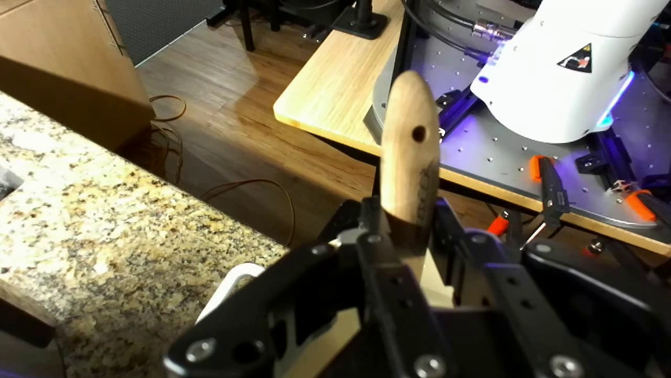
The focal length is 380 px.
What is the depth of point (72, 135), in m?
0.561
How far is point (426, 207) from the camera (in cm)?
15.1
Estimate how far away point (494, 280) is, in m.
0.098
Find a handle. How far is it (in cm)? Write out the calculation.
Position in the image: (410, 158)
Opposite edges: (379, 173), (438, 175)
Apparent size = √((438 - 379)² + (175 - 173)²) = 59 px
True size ≈ 2.2 cm
Distance = focal length · true size / apparent size = 380 · 2.2 / 59 = 14.2 cm
